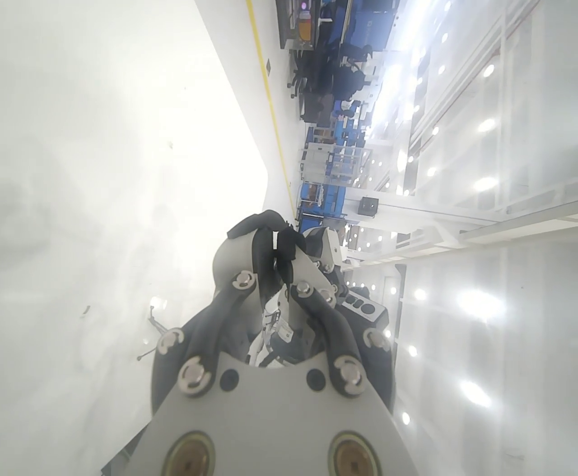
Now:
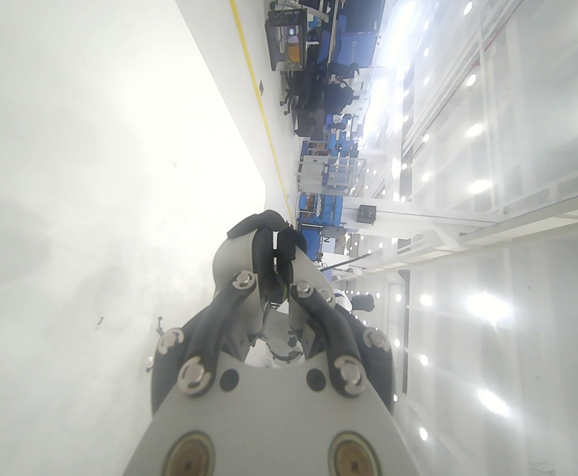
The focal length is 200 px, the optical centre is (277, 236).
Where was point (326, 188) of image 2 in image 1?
[329, 178]
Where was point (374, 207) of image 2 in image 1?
[376, 200]
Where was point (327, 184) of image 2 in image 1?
[331, 173]
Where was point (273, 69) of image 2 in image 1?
[282, 47]
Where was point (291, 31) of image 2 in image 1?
[303, 5]
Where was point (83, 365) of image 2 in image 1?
[68, 355]
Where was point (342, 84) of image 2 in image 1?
[353, 68]
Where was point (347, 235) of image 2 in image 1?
[347, 227]
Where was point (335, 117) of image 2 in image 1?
[343, 103]
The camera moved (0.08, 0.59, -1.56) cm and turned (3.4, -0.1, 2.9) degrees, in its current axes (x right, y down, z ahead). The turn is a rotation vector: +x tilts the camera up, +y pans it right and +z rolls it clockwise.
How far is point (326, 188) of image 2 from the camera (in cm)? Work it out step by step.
Same point in image 1: (329, 178)
Lens distortion: small
Corrected for the turn = (329, 178) rotated by (-3.4, 0.1, -2.9) degrees = (326, 188)
Shift in x = 326 - 326 = 0 px, too small to triangulate
Depth: about 618.1 cm
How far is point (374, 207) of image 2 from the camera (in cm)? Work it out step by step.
Same point in image 1: (376, 200)
Lens distortion: small
Corrected for the turn = (376, 200) rotated by (-3.4, 0.1, -2.9) degrees = (374, 207)
Shift in x = 374 - 374 = 0 px, too small to triangulate
Depth: about 701.6 cm
